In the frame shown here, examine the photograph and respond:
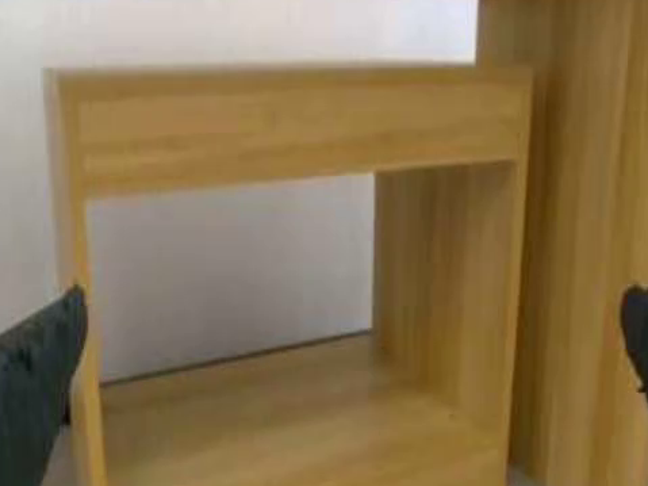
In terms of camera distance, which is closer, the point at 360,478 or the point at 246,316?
the point at 360,478

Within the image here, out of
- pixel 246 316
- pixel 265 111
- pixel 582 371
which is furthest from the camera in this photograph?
pixel 246 316

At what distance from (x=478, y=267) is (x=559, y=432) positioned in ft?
0.697

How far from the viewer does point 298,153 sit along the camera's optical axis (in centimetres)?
73.5

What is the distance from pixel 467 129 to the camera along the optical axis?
2.701ft

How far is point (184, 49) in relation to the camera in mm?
1146

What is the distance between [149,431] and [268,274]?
39.2 centimetres

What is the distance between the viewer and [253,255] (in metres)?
1.241

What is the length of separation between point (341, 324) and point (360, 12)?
45.7 cm

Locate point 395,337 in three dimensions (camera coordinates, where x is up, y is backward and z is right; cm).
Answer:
(-12.6, -115.3, 12.4)

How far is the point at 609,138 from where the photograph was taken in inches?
32.61

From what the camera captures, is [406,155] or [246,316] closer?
[406,155]

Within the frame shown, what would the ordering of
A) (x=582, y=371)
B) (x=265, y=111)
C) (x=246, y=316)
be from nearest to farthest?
(x=265, y=111)
(x=582, y=371)
(x=246, y=316)

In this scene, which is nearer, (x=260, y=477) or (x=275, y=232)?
(x=260, y=477)

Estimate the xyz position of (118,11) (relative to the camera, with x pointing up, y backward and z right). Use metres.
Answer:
(0.284, -1.089, -0.340)

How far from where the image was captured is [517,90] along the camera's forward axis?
84.3cm

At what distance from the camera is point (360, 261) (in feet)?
4.403

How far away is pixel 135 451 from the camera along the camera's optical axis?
0.882m

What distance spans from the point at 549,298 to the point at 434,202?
7.96 inches

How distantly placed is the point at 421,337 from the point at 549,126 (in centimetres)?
32.2

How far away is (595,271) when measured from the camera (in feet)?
2.821

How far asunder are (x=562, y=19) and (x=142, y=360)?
802 millimetres

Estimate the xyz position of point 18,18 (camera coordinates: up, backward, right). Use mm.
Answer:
(263, -1028, -480)
